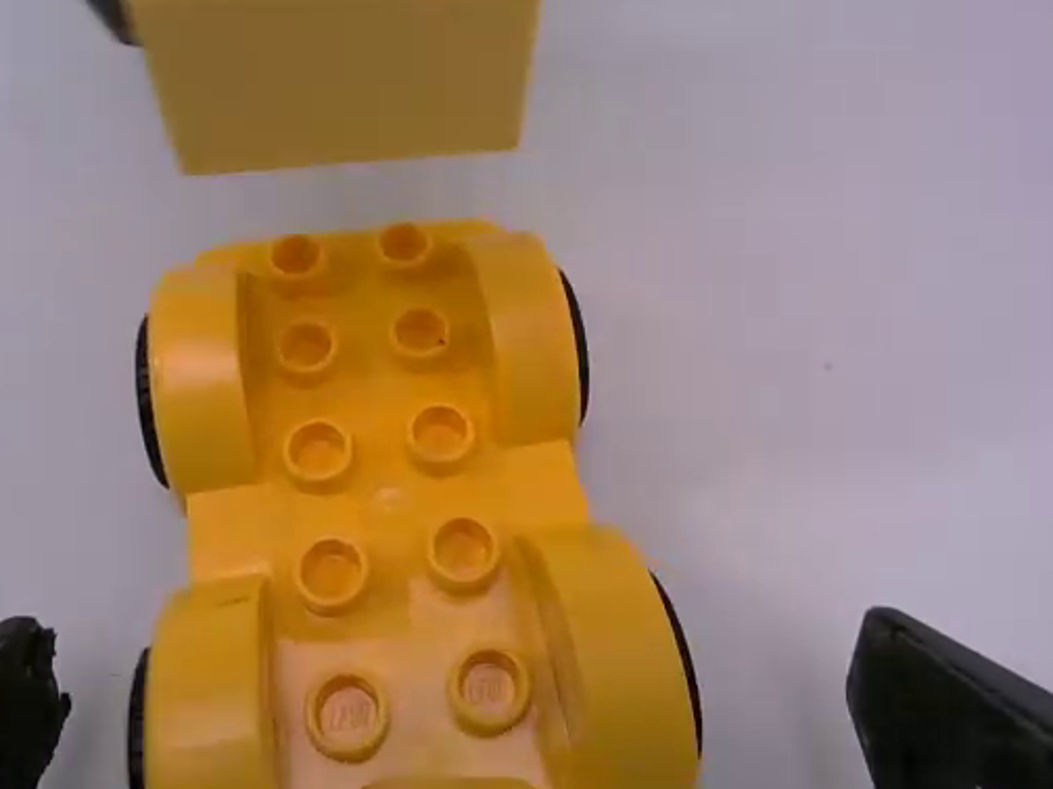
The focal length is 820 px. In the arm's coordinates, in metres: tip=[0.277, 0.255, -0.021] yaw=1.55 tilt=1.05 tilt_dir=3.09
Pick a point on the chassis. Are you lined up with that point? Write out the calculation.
Chassis: at (389, 495)
Going straight down, the gripper lands at: (453, 660)
Offset right in the picture ≈ -0.008 m
Offset up in the picture ≈ 0.020 m
Picture right, in the arm's axes = (cos(yaw), sin(yaw)) = (cos(1.55), sin(1.55)) = (0.021, 1.000)
Picture up, in the arm's axes = (-sin(yaw), cos(yaw)) = (-1.000, 0.021)
Move = offset right · picture right + offset up · picture up = -0.008 · (0.021, 1.000) + 0.020 · (-1.000, 0.021) = (-0.020, -0.008) m
Target = tip + move = (0.277, 0.255) + (-0.020, -0.008) = (0.257, 0.247) m
Distance to move = √((-0.020)² + (-0.008)²) = 0.022 m
Lined up (within 0.02 m)? 0.022 ≥ 0.02, so no
